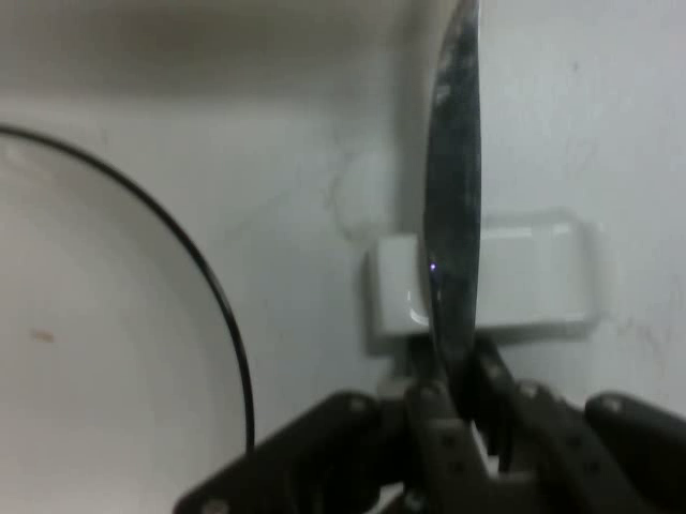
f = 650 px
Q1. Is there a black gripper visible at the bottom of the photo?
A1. Yes, a black gripper is visible along the bottom edge.

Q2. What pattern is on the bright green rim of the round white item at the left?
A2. The rim of the round white item is not green; it is a plain dark line.

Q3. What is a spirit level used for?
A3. A spirit level is used to check whether a surface is perfectly horizontal or vertical.

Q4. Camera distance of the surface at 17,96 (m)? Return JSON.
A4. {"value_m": 0.217}

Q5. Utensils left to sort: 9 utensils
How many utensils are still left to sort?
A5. 9 utensils

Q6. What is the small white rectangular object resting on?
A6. It is resting on a pale, whitish surface with faint marks.

